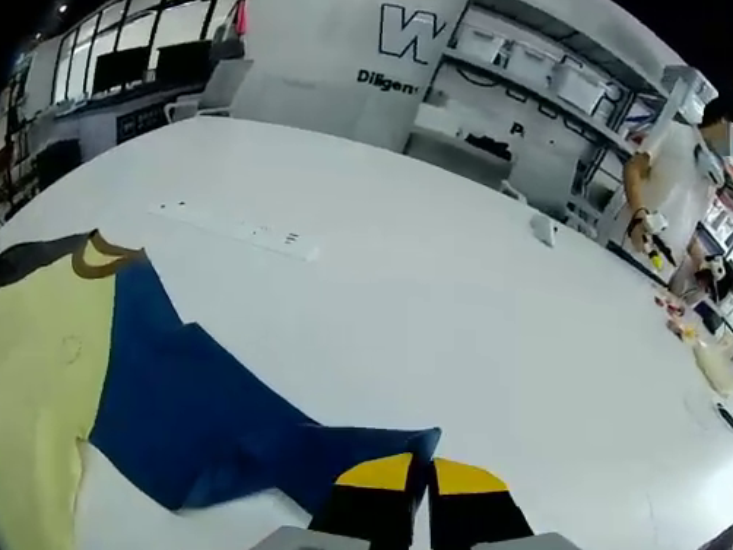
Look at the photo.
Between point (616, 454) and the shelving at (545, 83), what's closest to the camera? point (616, 454)
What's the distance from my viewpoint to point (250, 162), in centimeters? 56.8
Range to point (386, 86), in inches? 83.8
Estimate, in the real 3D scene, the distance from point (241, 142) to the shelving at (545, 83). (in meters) 1.772
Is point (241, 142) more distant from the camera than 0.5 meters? Yes
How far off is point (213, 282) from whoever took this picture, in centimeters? 29.7
